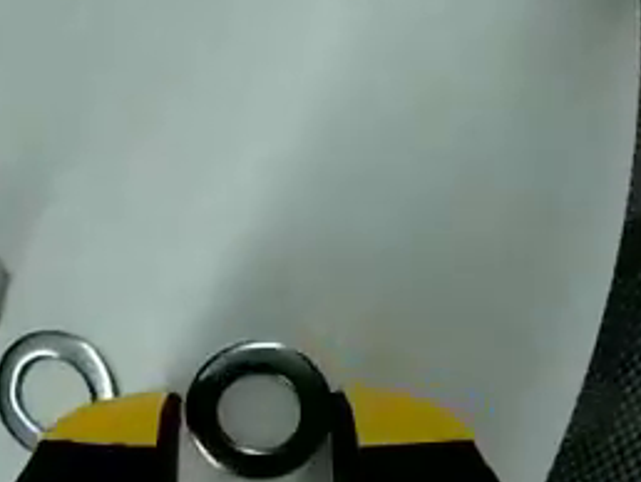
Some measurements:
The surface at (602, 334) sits 147 millimetres from the camera.
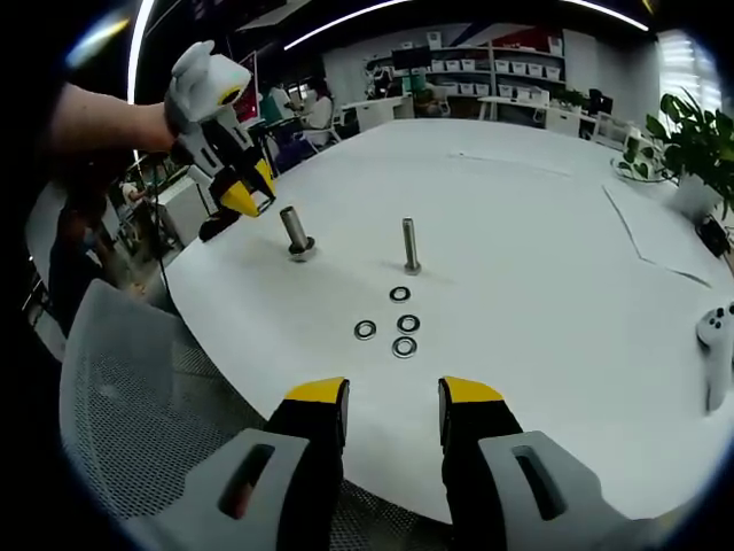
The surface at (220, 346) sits 214 millimetres from the camera.
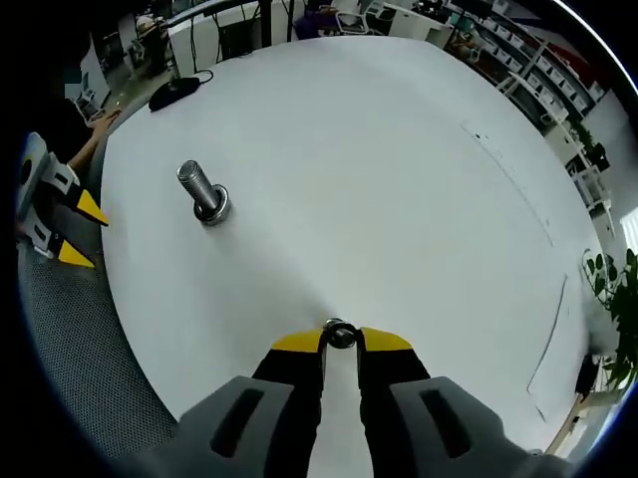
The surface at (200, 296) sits 155 millimetres from the camera.
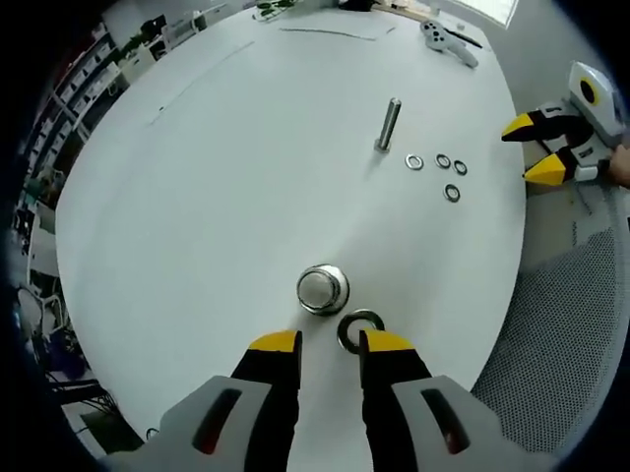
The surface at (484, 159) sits 187 millimetres from the camera.
